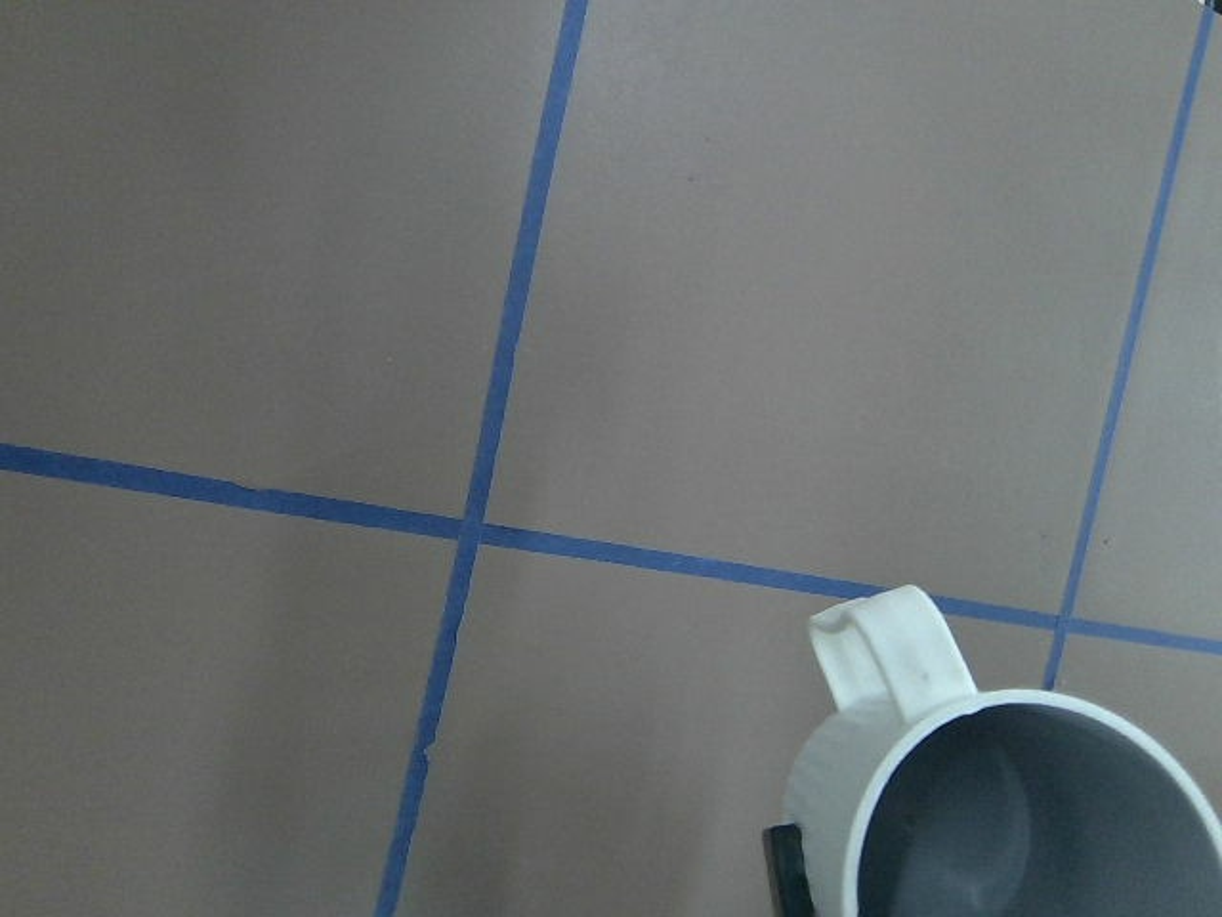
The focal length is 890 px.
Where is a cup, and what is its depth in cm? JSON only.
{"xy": [1054, 793], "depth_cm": 22.0}
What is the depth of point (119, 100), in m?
0.34
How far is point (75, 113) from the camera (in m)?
0.33
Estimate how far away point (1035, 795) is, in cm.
22.4
